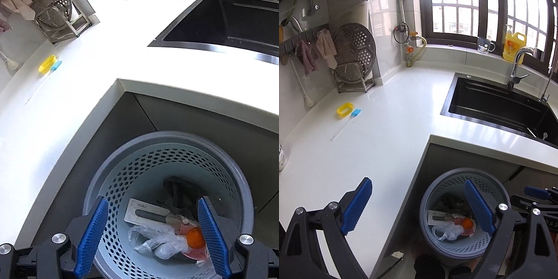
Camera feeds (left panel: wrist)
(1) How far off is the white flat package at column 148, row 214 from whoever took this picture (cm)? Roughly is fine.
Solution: 40cm
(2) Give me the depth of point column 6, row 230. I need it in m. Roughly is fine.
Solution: 0.28m
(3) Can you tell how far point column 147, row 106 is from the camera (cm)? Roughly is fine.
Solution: 42cm
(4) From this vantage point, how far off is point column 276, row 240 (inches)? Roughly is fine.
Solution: 24in
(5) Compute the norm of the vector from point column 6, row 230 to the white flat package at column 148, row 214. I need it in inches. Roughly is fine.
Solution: 12in
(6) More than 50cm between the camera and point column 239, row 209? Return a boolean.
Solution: false
